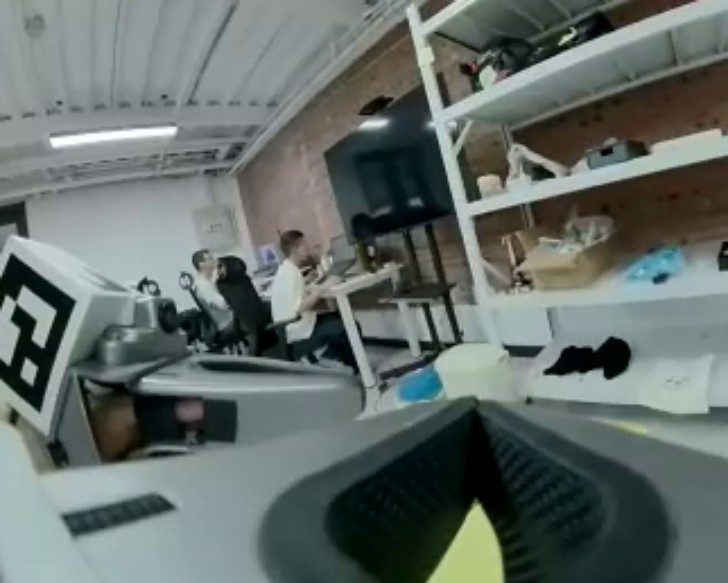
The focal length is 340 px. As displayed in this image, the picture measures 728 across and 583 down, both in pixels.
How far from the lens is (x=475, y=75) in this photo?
3.919 ft

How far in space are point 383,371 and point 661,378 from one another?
6.340 ft

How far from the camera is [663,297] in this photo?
808 mm

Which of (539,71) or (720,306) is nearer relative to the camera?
(539,71)

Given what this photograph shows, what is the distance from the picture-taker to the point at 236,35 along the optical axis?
7.866ft

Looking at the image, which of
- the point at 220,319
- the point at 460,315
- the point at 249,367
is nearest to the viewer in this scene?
the point at 249,367

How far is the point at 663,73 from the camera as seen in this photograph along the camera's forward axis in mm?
890

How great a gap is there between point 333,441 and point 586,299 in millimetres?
1232

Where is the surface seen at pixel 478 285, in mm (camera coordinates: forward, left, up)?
(1426, -485, 17)

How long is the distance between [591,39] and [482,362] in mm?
1305

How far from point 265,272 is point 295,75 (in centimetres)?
222.7

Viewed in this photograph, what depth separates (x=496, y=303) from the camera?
1394mm

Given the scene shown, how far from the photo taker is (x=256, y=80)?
10.579ft

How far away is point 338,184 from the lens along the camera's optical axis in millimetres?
2413

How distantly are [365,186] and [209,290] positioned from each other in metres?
2.129

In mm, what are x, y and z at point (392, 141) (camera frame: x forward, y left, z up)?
(1831, -127, 843)

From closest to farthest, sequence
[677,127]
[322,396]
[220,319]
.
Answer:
[322,396] < [677,127] < [220,319]

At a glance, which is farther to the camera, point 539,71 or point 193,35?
point 193,35

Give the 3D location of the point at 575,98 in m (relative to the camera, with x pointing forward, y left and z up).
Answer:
(1.222, -0.947, 0.915)

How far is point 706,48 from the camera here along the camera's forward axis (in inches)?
25.84

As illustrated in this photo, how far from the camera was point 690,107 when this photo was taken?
0.890 metres

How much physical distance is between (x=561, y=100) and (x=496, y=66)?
0.446 metres

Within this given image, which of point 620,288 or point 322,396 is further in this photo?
point 620,288
